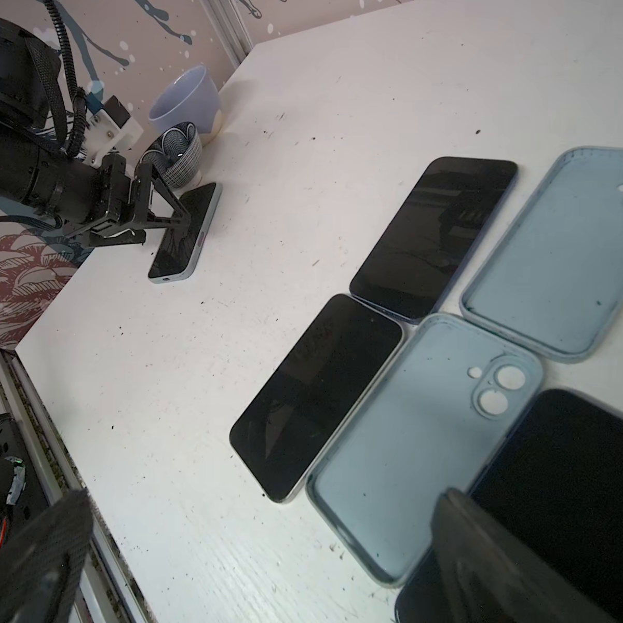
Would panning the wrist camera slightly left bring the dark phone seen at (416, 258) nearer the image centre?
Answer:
No
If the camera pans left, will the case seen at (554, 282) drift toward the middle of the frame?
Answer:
No
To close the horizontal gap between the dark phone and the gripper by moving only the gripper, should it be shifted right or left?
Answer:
Right
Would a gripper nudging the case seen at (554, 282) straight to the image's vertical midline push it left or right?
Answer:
Left
